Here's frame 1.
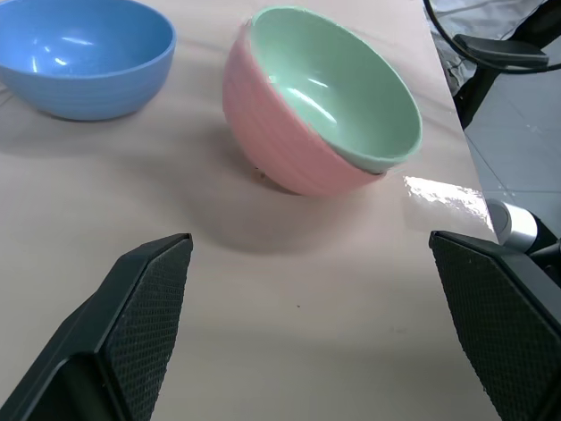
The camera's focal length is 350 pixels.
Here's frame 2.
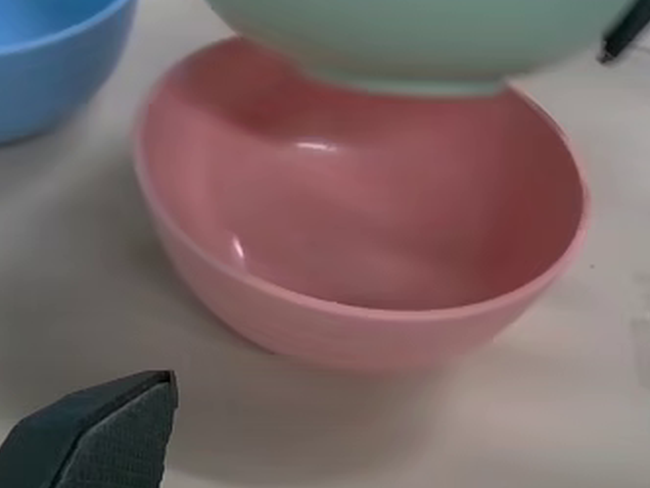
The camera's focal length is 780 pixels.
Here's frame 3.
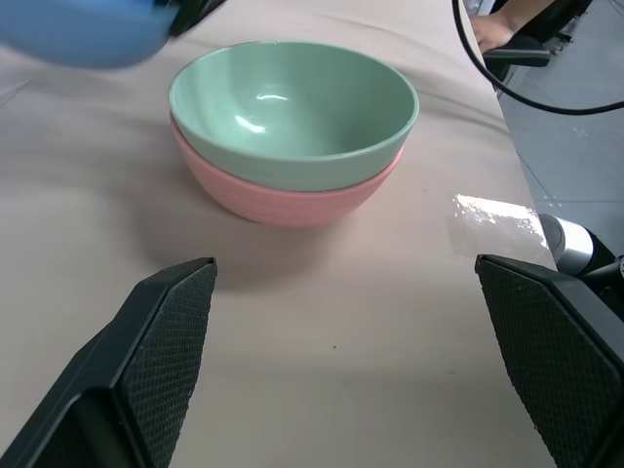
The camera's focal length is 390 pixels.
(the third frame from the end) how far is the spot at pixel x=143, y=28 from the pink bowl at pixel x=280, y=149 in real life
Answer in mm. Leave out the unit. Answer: 191
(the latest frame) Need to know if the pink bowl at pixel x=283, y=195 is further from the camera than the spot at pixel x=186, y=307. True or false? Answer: true
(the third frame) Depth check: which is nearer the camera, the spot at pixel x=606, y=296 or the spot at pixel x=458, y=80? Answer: spot at pixel x=606, y=296
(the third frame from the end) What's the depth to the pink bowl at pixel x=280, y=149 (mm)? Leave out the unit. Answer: 193
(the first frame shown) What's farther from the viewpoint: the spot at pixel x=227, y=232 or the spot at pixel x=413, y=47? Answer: spot at pixel x=413, y=47
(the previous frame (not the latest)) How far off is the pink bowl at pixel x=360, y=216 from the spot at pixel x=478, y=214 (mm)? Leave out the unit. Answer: 40
